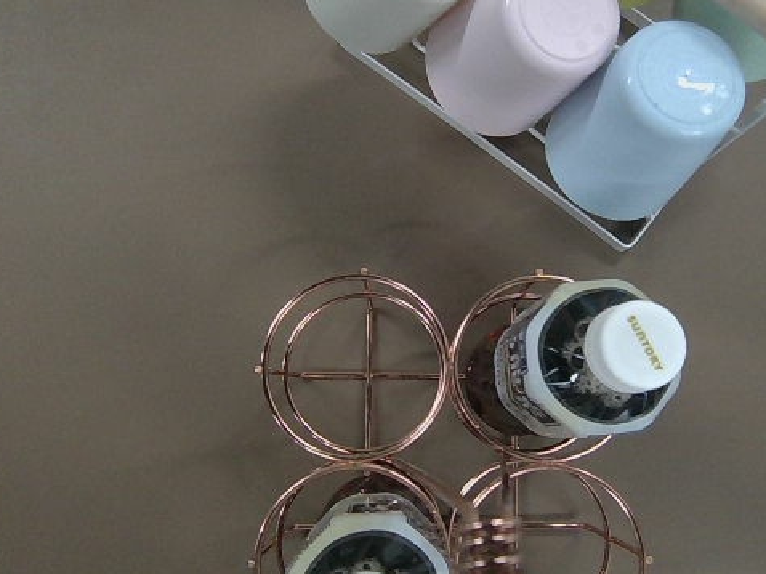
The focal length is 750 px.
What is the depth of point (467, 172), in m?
0.47
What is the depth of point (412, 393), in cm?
45.6
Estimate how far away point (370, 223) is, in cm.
46.7
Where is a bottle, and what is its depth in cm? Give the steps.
Position in the image: (588, 363)
Edge pixels: (576, 282), (576, 436)
Size in pixels = 436 - 282 = 154 px
Physical size ≈ 6.7 cm
Depth = focal length × physical size / size in pixels = 750 × 6.7 / 154 = 32.6 cm
